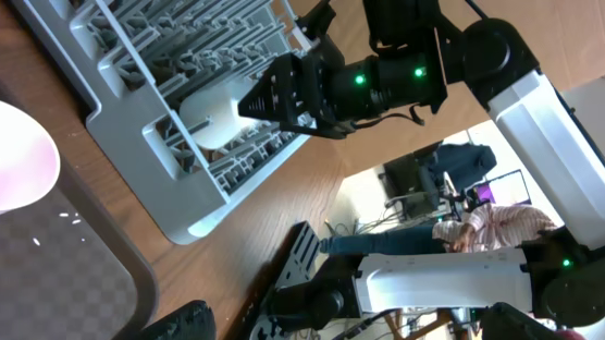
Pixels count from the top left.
In the photo, the white cup is found to the left of the gripper.
Projected onto the approach axis, the distance from the fingertips to the white cup comes to 166 mm.
